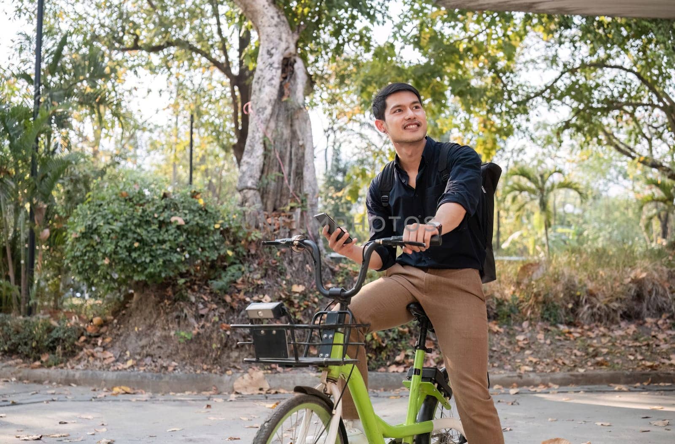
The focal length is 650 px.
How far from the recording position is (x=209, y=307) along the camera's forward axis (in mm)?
8062

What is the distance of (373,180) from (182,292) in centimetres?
513

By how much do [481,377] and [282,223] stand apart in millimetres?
6439

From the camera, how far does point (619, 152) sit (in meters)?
18.0

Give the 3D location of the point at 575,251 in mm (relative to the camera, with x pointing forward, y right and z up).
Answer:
(12156, 4431, -543)

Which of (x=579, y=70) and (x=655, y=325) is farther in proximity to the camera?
(x=579, y=70)

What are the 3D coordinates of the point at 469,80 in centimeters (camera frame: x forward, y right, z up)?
(1195, 242, 260)

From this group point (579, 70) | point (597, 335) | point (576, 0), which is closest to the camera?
point (576, 0)

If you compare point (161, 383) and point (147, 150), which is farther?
point (147, 150)

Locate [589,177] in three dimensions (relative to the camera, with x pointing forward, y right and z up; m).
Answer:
(47.25, 18.23, 3.24)

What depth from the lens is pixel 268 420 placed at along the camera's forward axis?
7.91 feet

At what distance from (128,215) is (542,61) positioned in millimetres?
13117

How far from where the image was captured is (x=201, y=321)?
7.98m

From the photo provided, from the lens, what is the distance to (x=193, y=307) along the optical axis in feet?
26.5

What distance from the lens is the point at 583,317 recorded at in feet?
31.2

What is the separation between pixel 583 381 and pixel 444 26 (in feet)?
22.8

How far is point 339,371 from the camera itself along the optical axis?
265 centimetres

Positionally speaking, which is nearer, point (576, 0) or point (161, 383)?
point (576, 0)

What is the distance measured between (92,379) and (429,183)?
5544mm

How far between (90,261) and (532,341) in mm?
5835

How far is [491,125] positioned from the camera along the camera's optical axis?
12.6 metres

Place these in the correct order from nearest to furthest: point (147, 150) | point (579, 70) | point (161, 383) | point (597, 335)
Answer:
point (161, 383) → point (597, 335) → point (579, 70) → point (147, 150)

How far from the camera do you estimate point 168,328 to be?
7965 millimetres
